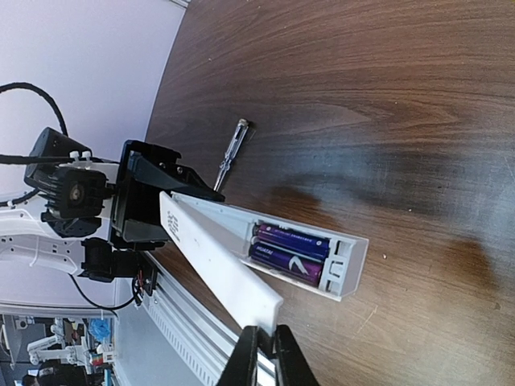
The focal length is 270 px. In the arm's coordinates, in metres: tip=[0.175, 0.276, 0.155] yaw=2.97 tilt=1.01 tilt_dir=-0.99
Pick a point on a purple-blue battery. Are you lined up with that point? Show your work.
Purple-blue battery: pixel (286, 261)
Spot straight below the gripper: (401, 289)
Error right in the picture ≈ -0.017 m
Error up in the picture ≈ 0.028 m
Picture right, in the arm's axes = (cos(yaw), sin(yaw)) = (cos(2.97), sin(2.97)) = (-0.985, 0.171)
Picture up, in the arm's axes = (-sin(yaw), cos(yaw)) = (-0.171, -0.985)
Move = error right · picture right + error up · picture up = -0.017 · (-0.985, 0.171) + 0.028 · (-0.171, -0.985) = (0.012, -0.030) m
Goal = tip + move = (0.175, 0.276) + (0.012, -0.030) = (0.187, 0.246) m
Distance to move = √(0.012² + (-0.030)²) = 0.032 m
Lined up (within 0.02 m)? 0.032 ≥ 0.02, so no
